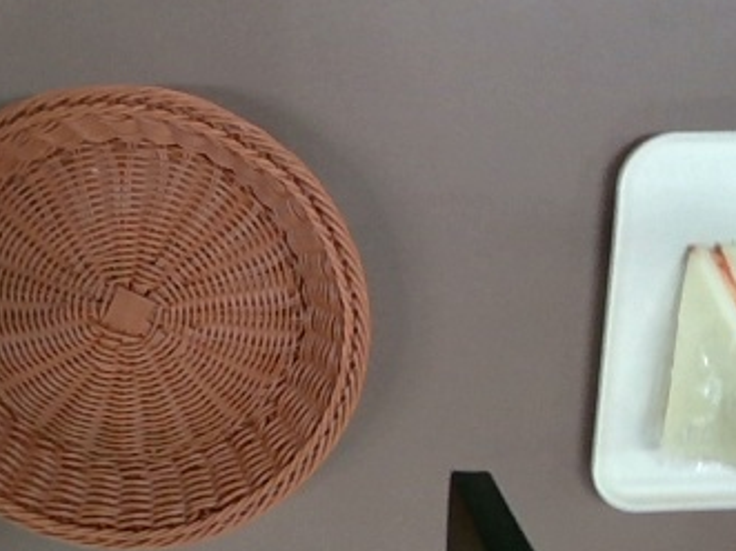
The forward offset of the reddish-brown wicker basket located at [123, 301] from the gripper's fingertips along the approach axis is 373 millimetres.
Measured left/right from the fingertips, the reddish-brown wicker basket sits 75 millimetres left.
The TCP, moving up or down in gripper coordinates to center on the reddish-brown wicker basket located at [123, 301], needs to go 69 millimetres down.
